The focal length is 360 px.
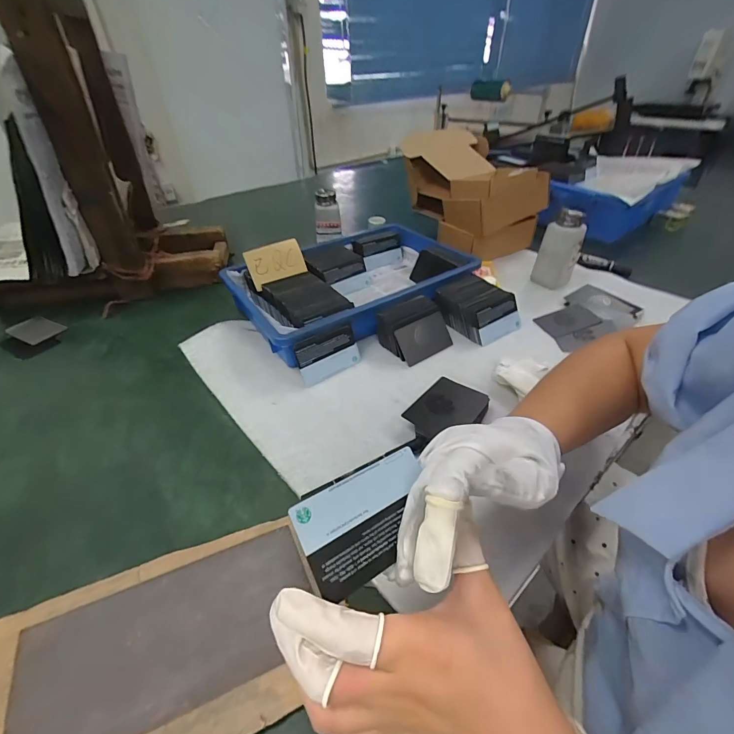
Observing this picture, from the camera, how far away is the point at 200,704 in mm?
235

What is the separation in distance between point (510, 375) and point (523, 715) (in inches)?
13.05

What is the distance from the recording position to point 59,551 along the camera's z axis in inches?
12.38

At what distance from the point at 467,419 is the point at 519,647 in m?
0.233

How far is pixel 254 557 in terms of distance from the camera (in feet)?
1.003

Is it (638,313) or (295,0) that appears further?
(295,0)

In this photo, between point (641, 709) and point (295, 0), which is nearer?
point (641, 709)

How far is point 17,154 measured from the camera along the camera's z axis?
427mm

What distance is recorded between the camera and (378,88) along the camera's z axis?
2.037 metres

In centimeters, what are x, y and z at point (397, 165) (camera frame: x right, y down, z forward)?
(10.6, -70.1, 125.9)

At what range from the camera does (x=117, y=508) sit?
0.347 m

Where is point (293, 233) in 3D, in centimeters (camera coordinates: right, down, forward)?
(-21.0, -37.9, 103.1)

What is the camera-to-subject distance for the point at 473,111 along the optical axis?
7.304ft

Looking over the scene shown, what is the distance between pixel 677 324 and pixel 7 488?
612 millimetres

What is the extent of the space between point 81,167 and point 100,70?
204mm

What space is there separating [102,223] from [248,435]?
41.6cm

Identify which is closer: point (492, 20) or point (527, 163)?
point (527, 163)

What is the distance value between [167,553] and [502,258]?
72.4 cm

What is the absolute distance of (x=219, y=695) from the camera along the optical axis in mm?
238

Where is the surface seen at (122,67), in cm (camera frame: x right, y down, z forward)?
(-40.9, -50.2, 60.7)

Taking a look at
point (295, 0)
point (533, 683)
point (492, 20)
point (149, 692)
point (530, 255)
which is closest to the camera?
point (533, 683)

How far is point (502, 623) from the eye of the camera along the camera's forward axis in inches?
7.63

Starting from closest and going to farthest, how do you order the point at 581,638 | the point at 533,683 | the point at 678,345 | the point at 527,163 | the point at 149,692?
the point at 533,683 → the point at 149,692 → the point at 678,345 → the point at 581,638 → the point at 527,163
